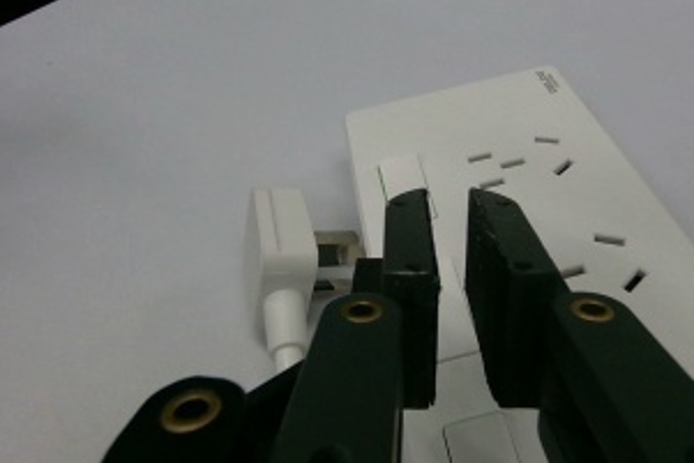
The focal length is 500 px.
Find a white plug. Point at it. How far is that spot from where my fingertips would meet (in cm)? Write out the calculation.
Where the fingertips would meet: at (444, 227), depth: about 11.2 cm
White plug: at (277, 208), depth: about 14.8 cm
Ahead = object depth - fingertip depth = 14.8 - 11.2 = 3.6 cm
Right of the fingertips: about -4.6 cm
Down from the fingertips: about -0.3 cm
Straight-line distance = sqrt(ahead^2 + right^2 + down^2) = sqrt(3.6^2 + (-4.6)^2 + (-0.3)^2) = 5.8 cm
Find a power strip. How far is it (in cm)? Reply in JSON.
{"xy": [506, 134], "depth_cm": 17.1}
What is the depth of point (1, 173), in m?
0.241
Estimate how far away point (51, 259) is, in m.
0.197
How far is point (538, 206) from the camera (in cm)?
14.8
